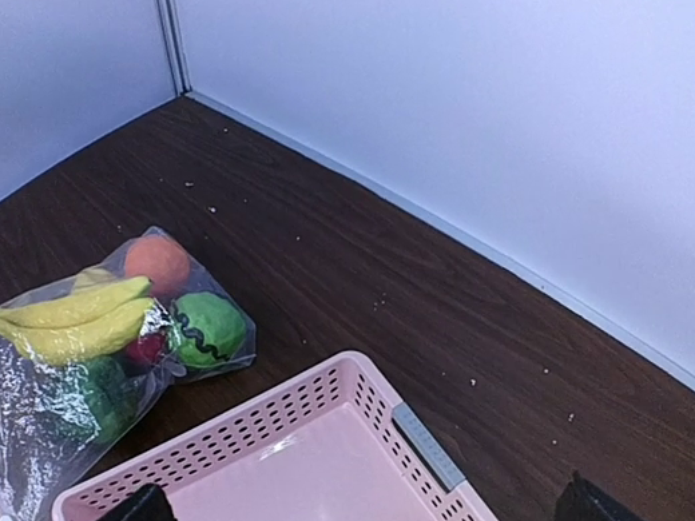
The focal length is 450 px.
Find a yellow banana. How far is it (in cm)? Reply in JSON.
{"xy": [78, 309], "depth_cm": 37.5}
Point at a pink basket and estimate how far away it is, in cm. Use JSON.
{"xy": [316, 489], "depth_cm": 37.2}
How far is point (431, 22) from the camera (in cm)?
45.0
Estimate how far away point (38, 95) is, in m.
0.631
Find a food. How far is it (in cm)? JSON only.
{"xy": [209, 333], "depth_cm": 39.9}
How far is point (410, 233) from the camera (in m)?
0.589
